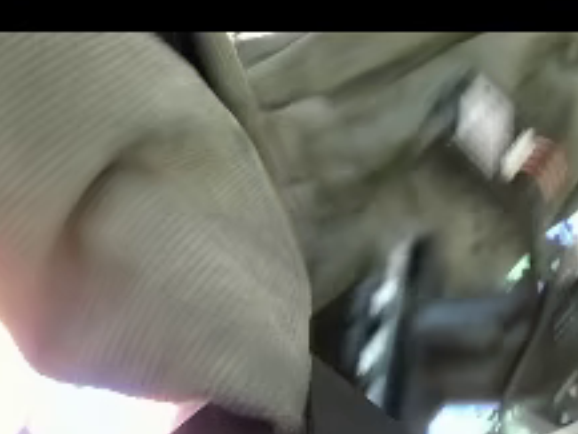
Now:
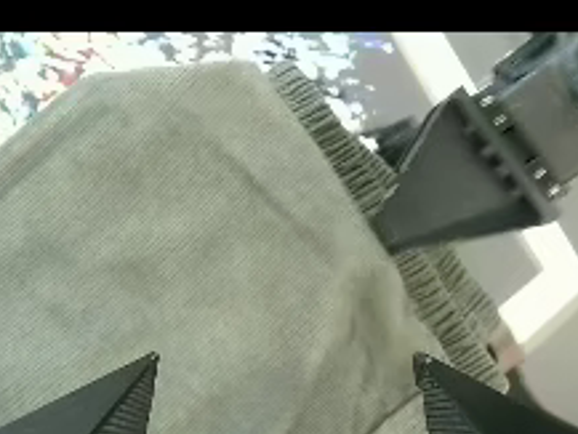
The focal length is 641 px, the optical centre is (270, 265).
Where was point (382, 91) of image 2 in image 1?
out of view
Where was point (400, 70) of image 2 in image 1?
out of view
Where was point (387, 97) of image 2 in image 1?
out of view
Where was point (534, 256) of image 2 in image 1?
out of view
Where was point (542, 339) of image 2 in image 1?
out of view
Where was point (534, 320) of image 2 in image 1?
out of view
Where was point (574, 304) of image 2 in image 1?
out of view
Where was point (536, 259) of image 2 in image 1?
out of view
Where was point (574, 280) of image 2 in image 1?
out of view
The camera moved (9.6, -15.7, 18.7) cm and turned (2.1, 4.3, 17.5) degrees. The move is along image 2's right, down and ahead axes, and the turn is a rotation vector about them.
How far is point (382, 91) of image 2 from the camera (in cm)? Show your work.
Match in image 1: out of view, so can't triangulate
Depth by eye ≈ 36.2 cm
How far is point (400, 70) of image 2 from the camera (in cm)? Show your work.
Match in image 1: out of view, so can't triangulate
Depth by eye ≈ 36.9 cm
